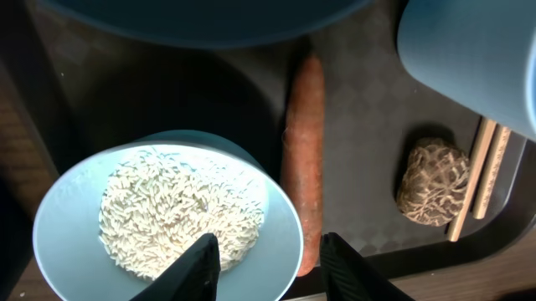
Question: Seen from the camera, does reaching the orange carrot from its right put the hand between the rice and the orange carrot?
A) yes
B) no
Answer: B

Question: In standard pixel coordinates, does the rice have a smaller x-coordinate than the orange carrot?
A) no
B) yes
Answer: B

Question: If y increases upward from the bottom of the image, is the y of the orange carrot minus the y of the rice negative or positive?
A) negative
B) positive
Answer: B

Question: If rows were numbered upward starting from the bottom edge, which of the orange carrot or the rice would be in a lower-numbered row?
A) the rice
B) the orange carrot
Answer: A

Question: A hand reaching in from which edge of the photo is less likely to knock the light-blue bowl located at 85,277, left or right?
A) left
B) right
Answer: B

